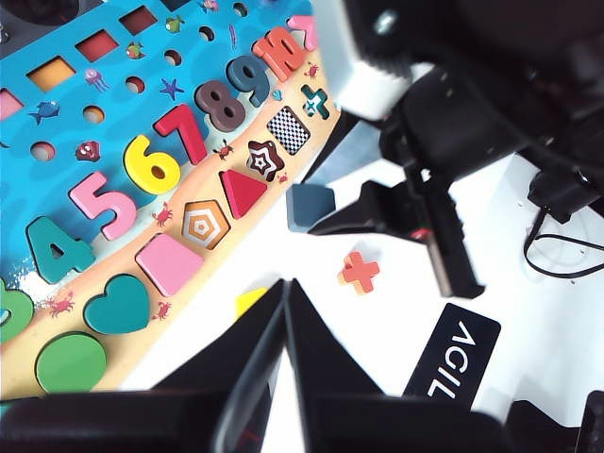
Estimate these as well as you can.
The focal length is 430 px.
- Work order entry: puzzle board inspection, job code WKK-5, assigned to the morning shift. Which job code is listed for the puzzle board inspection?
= Job code WKK-5
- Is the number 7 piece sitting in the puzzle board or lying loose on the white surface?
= The number 7 piece is sitting in the puzzle board.
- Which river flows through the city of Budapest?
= The Danube flows through Budapest.
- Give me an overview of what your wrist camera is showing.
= A colourful puzzle board with numbers, shapes and sea creatures lies at an angle on a white surface. A few small loose blocks sit beside it, including a dark blue one and an orange cross. Black robotic gripper parts take up much of the right side and the bottom of the view.
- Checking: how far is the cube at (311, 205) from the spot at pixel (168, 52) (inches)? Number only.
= 7.1
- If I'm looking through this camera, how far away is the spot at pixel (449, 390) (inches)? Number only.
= 15.3
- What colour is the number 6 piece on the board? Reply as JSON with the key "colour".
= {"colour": "yellow"}
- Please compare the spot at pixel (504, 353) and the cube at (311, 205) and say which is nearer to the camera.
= cube at (311, 205)
